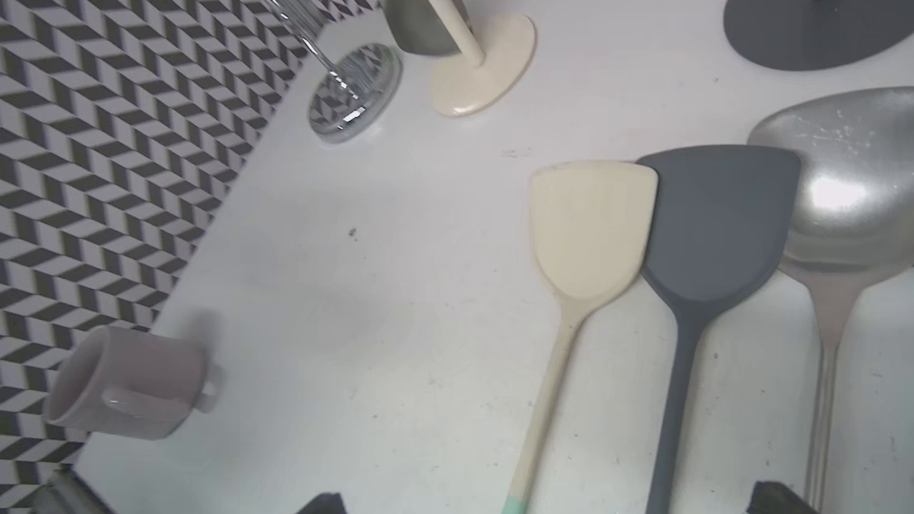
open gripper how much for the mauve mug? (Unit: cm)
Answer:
about 10.3 cm
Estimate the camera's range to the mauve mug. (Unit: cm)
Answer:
about 38.9 cm
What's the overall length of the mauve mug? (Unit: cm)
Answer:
about 15.4 cm
